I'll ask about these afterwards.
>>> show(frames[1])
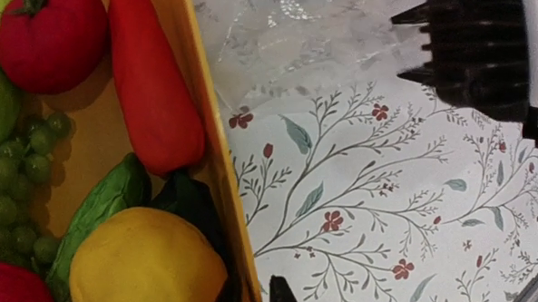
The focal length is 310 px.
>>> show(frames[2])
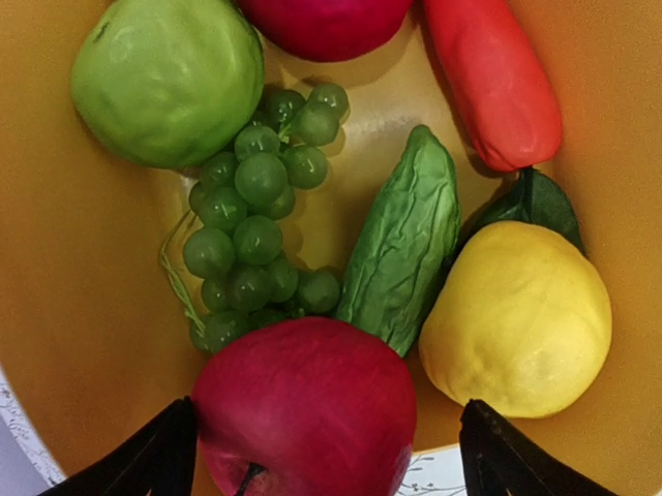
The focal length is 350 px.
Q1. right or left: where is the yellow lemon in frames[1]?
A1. left

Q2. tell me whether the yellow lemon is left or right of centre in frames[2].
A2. right

